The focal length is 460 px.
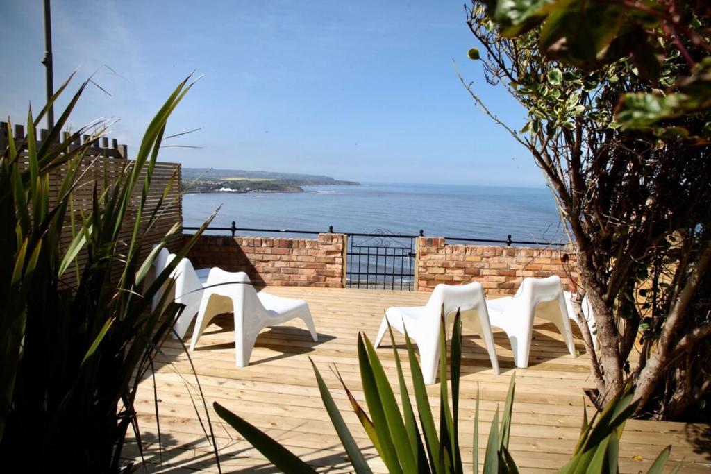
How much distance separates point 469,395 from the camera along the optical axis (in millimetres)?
3113

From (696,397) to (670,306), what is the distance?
547 mm

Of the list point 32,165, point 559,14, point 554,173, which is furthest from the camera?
point 554,173

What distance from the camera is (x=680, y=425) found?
2.66m

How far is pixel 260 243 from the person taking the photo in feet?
20.6

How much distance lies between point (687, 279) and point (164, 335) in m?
2.47

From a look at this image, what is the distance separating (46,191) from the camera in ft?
3.56

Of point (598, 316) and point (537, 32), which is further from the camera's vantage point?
point (598, 316)

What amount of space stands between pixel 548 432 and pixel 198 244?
5.06m

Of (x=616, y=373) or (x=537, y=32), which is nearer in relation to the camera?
(x=537, y=32)

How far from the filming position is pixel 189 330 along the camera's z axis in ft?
14.4

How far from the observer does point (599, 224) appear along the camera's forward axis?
246 centimetres

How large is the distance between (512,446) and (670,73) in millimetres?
1915

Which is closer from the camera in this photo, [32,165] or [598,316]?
[32,165]

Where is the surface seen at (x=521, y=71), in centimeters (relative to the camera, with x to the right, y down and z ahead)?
(83, -83, 231)

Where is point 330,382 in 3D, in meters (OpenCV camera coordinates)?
(-0.17, 1.03, 3.24)

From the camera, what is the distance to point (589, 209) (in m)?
2.45

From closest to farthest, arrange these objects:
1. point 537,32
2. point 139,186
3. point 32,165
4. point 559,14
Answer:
point 559,14
point 32,165
point 537,32
point 139,186

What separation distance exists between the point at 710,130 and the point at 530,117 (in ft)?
2.48

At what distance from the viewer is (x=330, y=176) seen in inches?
2379

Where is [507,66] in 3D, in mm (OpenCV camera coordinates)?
(813, -907, 2449)

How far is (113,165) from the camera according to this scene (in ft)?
15.9

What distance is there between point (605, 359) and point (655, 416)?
48 cm
